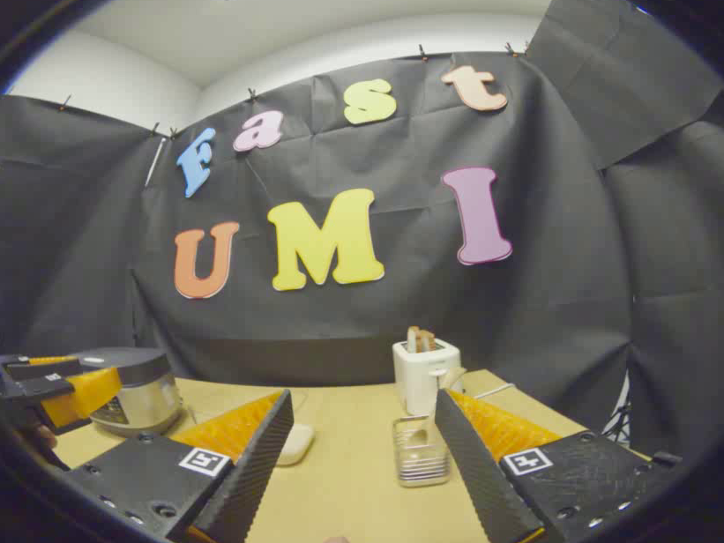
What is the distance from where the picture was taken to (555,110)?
65.9 centimetres

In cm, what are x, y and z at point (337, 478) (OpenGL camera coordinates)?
(-3.6, -34.3, -32.2)

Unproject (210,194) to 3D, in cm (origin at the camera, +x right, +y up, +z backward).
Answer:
(-59.1, 35.4, -99.7)

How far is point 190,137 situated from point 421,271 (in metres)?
1.250

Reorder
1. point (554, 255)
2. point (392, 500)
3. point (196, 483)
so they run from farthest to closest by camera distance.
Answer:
point (554, 255) → point (392, 500) → point (196, 483)

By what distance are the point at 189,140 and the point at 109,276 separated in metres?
0.788

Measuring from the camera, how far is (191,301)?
3.068 feet

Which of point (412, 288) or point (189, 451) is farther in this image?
point (412, 288)

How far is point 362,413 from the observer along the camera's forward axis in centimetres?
58.3

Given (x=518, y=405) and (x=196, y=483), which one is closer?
(x=196, y=483)

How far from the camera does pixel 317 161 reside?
895 mm

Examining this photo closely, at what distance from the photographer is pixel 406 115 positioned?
2.751 feet

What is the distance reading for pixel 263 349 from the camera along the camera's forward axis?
33.51 inches

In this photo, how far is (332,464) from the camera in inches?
14.44

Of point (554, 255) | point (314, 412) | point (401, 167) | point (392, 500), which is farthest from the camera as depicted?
point (401, 167)

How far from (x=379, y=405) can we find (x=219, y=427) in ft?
2.018

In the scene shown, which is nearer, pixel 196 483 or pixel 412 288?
pixel 196 483

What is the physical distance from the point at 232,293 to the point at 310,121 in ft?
2.464

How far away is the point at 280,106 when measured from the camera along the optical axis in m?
0.978

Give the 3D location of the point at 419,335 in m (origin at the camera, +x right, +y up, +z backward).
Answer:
(0.133, -0.165, -0.646)

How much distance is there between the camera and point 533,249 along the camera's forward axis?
0.709m

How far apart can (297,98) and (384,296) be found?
94.7 cm

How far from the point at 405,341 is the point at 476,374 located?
248mm
